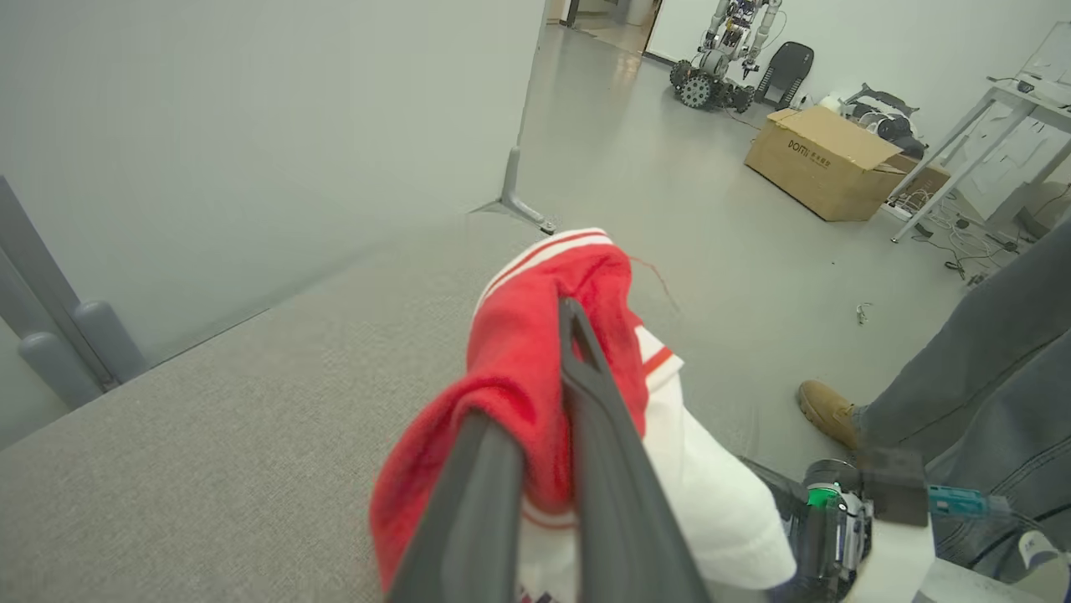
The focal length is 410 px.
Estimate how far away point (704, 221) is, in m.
1.656
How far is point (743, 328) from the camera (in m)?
1.193
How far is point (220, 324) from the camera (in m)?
0.697
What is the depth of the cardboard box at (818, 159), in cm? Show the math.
Physical size ≈ 68.7 cm
Edges: (761, 127), (887, 199)
Apparent size = √((887 − 761)² + (199 − 127)²) = 145 px
Distance = focal length × physical size ÷ apparent size = 410 × 68.7 ÷ 145 = 194.3 cm
